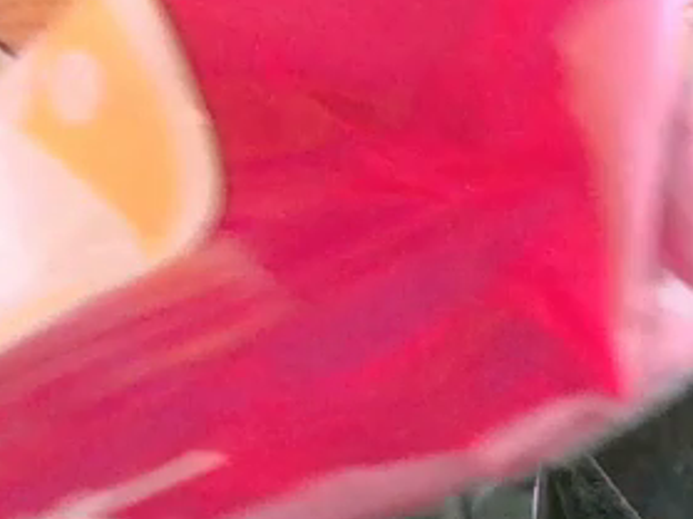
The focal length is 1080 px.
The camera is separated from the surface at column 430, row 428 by 7 cm.
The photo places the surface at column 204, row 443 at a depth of 8 cm.
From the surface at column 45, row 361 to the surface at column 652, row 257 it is 4 cm.
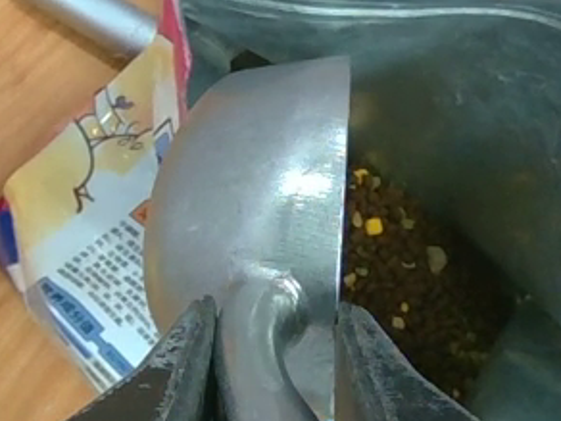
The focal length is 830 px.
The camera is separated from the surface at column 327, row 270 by 15 cm.
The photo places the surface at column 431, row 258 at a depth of 46 cm.
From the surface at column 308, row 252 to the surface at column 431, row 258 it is 32 cm.
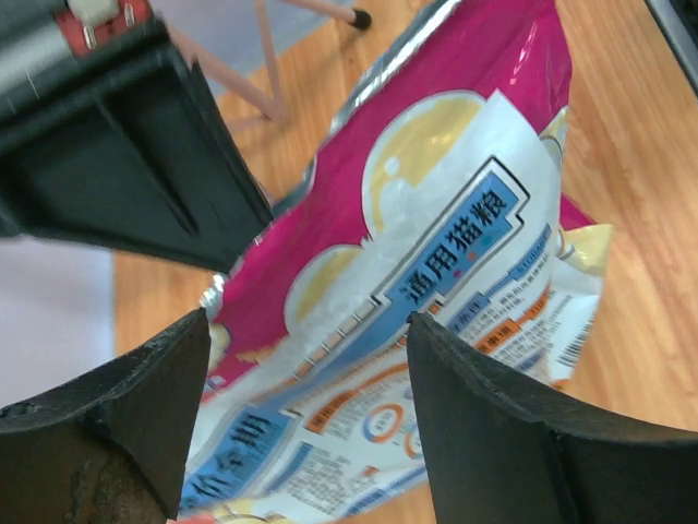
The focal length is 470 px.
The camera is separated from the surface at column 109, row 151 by 12 cm.
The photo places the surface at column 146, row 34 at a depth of 10 cm.
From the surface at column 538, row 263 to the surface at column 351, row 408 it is 10 cm.
